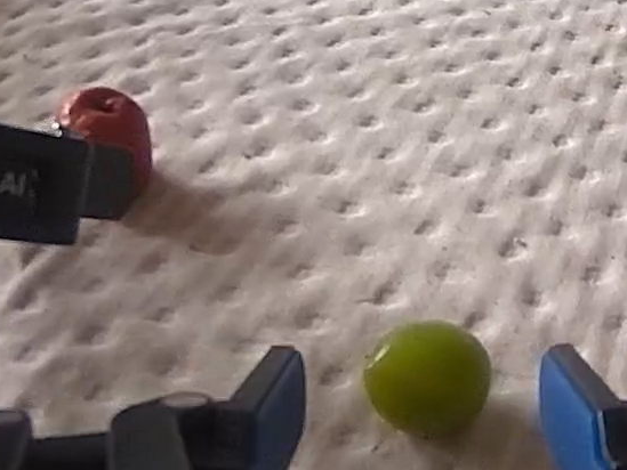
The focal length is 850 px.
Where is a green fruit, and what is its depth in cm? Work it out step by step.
Pixel: (427, 377)
Edge pixels: (371, 355), (486, 401)
Span in pixels = √((486 − 371)² + (401 − 355)²) = 124 px
True span ≈ 2.7 cm
Distance = focal length × true span ÷ span in pixels = 850 × 2.7 ÷ 124 = 18.5 cm
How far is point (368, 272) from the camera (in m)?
0.233
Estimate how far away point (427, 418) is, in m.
0.178
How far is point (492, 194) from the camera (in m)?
0.261
